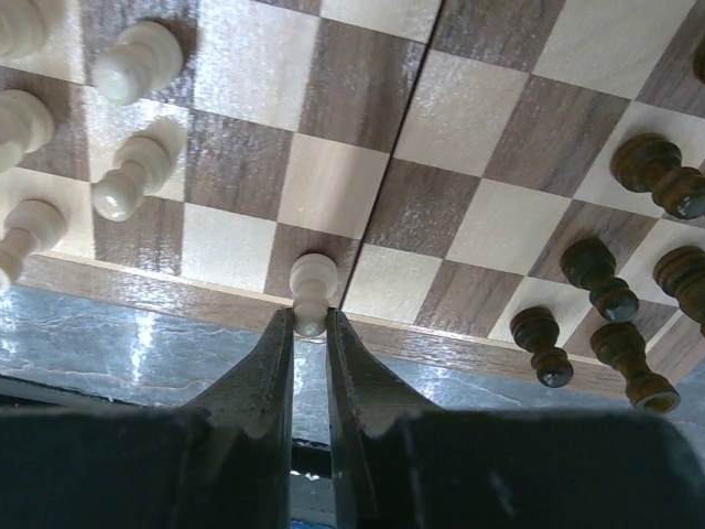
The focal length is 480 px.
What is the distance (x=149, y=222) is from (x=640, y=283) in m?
0.168

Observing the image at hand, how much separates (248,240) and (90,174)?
0.053m

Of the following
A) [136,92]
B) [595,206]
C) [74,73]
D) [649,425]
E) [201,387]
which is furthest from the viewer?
[201,387]

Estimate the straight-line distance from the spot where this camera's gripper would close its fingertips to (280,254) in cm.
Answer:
2.7

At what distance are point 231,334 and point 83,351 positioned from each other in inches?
3.03

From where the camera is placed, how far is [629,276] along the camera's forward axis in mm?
169

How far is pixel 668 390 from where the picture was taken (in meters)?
0.159

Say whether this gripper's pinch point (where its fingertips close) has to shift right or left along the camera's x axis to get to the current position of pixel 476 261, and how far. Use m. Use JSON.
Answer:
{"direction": "right", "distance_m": 0.055}

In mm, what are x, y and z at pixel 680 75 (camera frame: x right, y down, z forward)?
(85, -49, 129)

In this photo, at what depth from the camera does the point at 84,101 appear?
0.128 metres

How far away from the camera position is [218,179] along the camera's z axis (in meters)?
0.143

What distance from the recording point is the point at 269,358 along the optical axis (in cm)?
10.1

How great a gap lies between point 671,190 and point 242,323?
14.0 cm

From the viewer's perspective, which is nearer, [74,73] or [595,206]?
[74,73]

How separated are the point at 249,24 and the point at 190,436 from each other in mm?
112

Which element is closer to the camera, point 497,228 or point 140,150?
point 140,150

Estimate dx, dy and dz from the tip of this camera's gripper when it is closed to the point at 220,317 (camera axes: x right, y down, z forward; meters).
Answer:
(-0.037, 0.002, 0.029)

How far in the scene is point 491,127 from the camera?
0.136m

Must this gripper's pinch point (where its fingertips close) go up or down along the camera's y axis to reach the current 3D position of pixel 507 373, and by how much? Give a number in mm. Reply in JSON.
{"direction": "down", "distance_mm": 26}

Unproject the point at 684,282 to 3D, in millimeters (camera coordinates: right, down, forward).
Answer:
(104, 6, 156)

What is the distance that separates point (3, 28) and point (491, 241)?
0.480 ft

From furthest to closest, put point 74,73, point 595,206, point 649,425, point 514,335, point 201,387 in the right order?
point 201,387 > point 514,335 > point 595,206 > point 74,73 > point 649,425

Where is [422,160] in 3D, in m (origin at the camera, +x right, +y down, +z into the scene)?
(0.020, -0.030, 0.141)

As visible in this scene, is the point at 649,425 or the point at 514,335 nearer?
the point at 649,425

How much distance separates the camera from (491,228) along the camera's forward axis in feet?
0.510

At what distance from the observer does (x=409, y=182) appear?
0.145 m

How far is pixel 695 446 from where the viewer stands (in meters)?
0.272
